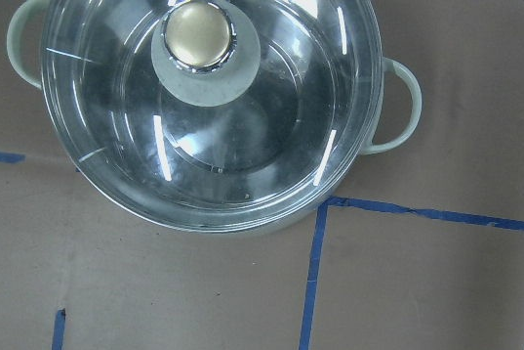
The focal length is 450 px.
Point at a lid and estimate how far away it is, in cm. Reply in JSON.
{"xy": [217, 116], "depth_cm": 41.7}
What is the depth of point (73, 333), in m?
0.453
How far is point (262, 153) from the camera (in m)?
0.417
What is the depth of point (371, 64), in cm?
33.8
